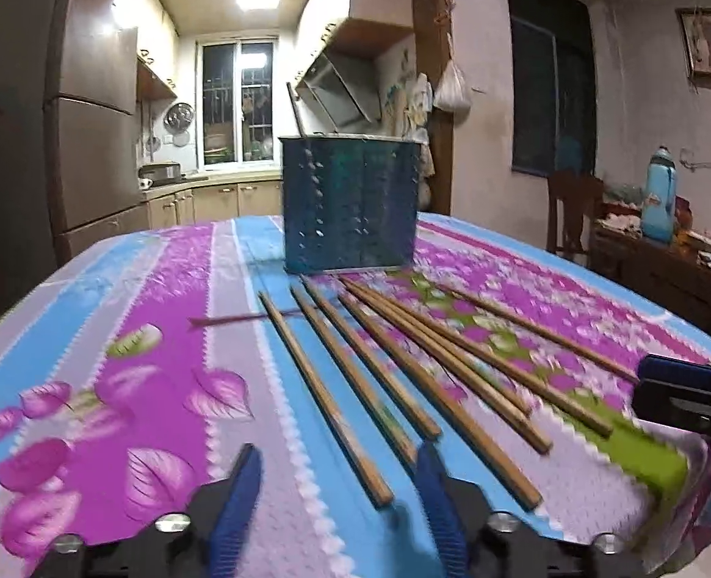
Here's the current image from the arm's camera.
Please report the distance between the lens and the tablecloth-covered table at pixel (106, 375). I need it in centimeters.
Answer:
Its depth is about 19.3 centimeters.
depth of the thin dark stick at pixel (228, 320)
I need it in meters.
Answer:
Around 0.272 meters.
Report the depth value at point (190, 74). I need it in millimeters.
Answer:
Somewhere near 2948 millimeters.
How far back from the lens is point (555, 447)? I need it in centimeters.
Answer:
Depth: 14.9 centimeters.
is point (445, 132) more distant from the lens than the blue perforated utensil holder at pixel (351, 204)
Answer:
Yes.
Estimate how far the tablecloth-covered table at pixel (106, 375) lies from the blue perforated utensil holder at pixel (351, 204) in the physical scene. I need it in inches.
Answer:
Close to 10.4 inches.
